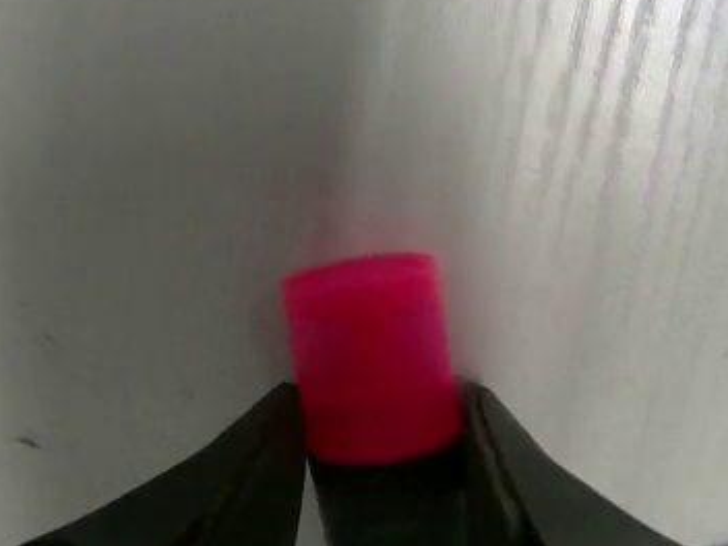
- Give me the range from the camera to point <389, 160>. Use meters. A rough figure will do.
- In this image, the depth of point <389, 160> is roughly 0.13 metres.
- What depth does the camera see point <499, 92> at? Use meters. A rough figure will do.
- The picture puts point <499, 92> at a depth of 0.13 metres.
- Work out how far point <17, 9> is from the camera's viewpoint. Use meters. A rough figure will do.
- Looking through the camera, point <17, 9> is about 0.13 metres away.
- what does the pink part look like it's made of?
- plastic, by the look of it
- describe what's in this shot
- A blurry close-up of a bright pink and black object, maybe a marker, between dark gripper fingers over a pale grey surface.
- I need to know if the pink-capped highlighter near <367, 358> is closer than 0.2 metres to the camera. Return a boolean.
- True
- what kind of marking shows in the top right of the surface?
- dark streaks, like wood grain
